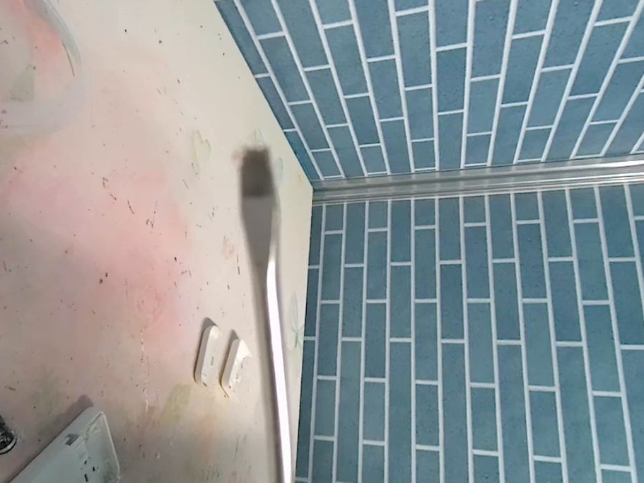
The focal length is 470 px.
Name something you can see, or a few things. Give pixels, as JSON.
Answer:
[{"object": "screwdriver", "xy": [270, 315]}]

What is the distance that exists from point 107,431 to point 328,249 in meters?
0.629

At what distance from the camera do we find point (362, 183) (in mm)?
896

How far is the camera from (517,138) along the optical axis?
2.486 feet

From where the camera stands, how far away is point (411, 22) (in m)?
0.557

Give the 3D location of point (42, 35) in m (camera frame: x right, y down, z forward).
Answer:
(-0.165, -0.113, 0.271)

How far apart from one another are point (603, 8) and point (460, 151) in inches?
11.44

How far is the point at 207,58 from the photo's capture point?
475mm

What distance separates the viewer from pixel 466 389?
0.753 meters

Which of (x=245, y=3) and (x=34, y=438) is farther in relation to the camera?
(x=245, y=3)

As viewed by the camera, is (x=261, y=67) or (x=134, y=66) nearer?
(x=134, y=66)

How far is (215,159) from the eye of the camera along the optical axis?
48.3 cm

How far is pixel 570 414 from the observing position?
0.708 m

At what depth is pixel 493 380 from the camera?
74.8cm

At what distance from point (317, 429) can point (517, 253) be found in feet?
1.404

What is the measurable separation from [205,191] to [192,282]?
0.281 ft

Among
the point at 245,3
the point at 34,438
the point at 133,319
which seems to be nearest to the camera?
the point at 34,438

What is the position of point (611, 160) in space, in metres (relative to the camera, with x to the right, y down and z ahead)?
(0.448, -0.116, 0.789)
